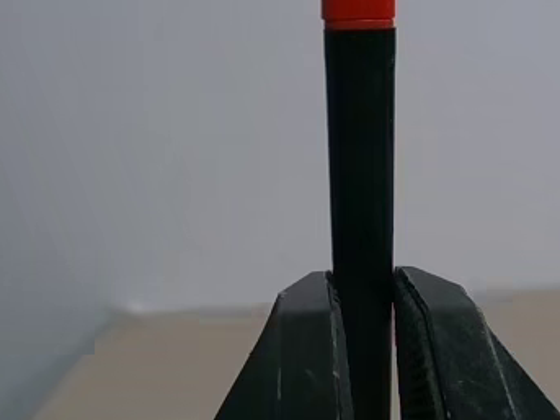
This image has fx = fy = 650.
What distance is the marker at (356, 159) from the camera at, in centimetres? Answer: 9.3
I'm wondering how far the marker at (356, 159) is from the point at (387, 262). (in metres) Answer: 0.017
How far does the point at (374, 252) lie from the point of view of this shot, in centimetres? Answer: 9.6
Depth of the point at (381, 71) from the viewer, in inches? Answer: 3.5
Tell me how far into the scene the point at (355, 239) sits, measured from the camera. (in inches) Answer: 3.8
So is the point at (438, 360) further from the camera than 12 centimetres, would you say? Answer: Nope.
